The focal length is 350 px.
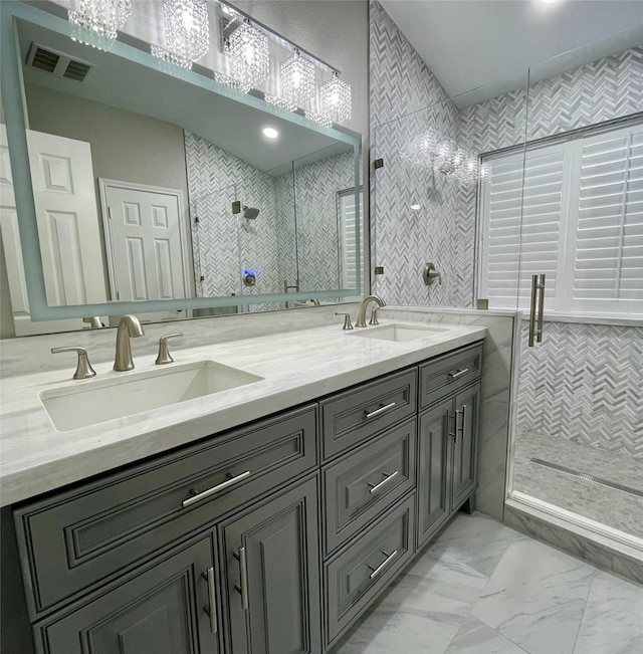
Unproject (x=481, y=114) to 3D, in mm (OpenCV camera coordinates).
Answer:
(1085, -1443, 2385)

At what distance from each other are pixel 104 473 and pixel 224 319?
35.9 inches

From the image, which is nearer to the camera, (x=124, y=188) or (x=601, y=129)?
(x=124, y=188)

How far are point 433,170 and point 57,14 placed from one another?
2039 mm

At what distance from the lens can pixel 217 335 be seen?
1441 millimetres

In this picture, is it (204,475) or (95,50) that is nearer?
(204,475)

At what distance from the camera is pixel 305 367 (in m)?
1.04

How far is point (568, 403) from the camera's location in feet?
7.92

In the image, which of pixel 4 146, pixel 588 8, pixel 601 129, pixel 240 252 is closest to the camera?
pixel 4 146

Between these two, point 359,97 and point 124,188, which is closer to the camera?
point 124,188

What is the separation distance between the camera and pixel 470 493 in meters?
1.74

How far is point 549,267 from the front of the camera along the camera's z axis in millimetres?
2443

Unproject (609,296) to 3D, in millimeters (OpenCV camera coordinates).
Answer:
(1841, -193, 2252)

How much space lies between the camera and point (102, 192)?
1.12 meters

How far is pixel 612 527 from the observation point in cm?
154

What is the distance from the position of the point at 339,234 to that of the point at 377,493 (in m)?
1.34

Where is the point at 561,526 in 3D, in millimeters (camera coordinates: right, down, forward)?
(1051, 877, 1545)

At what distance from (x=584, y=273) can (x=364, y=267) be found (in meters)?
1.49

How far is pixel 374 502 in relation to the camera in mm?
1130

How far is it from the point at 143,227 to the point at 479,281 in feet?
7.33

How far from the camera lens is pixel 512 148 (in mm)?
2244

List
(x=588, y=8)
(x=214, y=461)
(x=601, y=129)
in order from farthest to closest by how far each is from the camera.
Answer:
(x=601, y=129), (x=588, y=8), (x=214, y=461)

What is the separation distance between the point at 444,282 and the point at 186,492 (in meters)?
2.19
